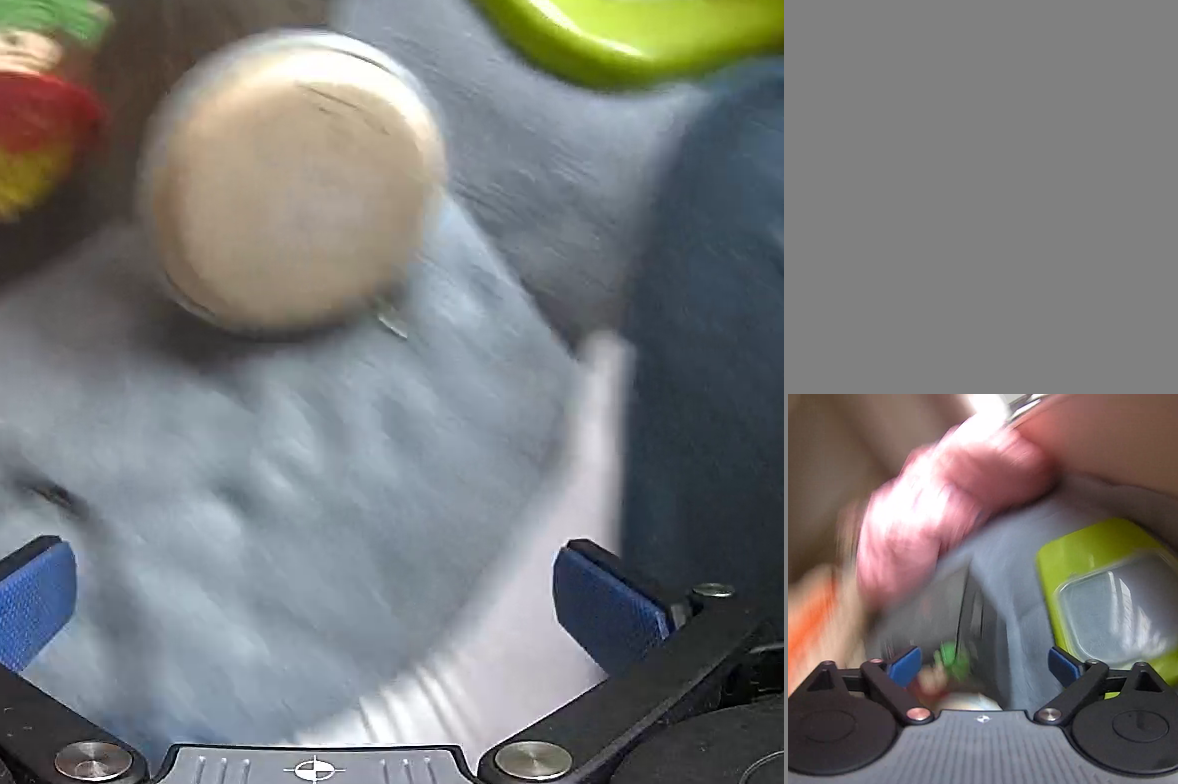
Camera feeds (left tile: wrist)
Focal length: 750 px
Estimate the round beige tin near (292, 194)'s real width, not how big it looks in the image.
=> 9.4 centimetres
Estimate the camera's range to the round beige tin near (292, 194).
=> 21.1 centimetres
